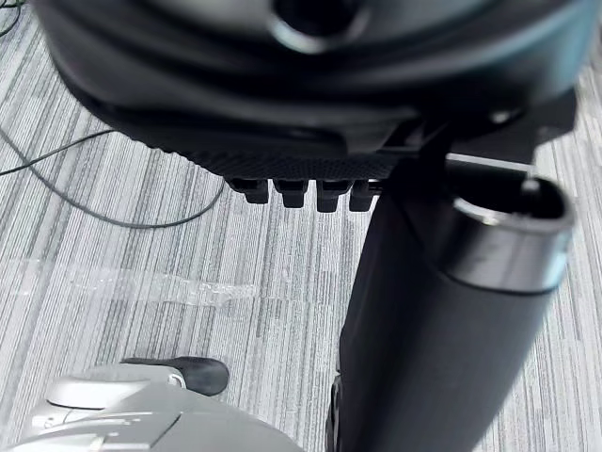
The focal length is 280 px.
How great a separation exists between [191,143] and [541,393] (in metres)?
1.023

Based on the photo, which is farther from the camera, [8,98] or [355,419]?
[8,98]

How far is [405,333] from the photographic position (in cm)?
4.5

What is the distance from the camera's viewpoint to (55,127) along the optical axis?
0.687 meters

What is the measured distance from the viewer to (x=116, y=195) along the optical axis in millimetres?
611

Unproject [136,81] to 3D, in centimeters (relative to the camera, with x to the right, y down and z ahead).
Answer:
(-2.9, -2.6, 4.7)

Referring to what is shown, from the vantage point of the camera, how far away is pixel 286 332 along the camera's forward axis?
600 mm

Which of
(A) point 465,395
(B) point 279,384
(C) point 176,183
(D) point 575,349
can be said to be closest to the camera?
(A) point 465,395

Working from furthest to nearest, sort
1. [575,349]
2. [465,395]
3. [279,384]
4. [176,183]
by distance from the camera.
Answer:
[575,349], [176,183], [279,384], [465,395]

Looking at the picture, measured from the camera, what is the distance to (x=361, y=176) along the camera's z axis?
2.64 inches

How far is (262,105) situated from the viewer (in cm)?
4.9

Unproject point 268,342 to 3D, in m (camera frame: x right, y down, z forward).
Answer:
(-0.093, 0.213, 0.588)

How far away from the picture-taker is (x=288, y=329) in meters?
0.603

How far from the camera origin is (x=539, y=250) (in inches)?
1.37

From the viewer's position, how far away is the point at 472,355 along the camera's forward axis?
0.040 m

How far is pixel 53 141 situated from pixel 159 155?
287mm

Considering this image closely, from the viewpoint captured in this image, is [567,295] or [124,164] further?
[567,295]

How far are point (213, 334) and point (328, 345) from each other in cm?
24.5

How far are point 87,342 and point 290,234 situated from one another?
0.452m

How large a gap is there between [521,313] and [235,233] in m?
0.632

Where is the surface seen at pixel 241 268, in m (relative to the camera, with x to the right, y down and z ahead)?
(-0.158, 0.062, 0.617)

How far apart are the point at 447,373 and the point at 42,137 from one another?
96.8cm

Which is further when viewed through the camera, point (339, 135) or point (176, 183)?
point (176, 183)
